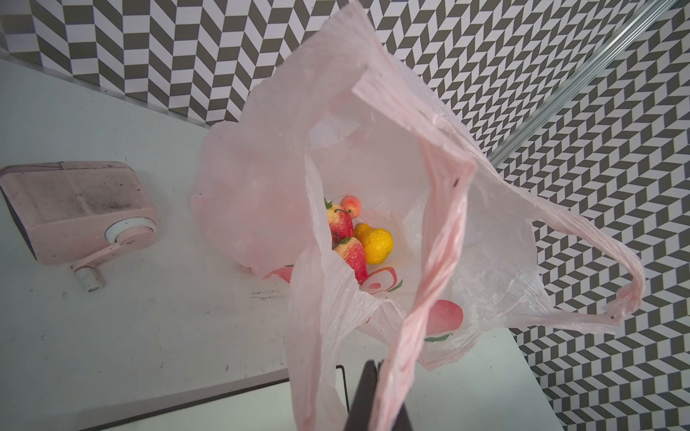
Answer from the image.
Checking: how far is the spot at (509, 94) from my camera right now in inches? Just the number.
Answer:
22.7
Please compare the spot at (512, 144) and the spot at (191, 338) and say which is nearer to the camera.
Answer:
spot at (191, 338)
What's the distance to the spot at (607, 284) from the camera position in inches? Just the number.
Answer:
21.4
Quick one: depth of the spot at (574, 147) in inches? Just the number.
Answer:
23.8
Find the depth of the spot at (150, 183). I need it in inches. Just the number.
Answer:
11.7
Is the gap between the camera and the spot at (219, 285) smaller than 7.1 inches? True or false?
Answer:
False.
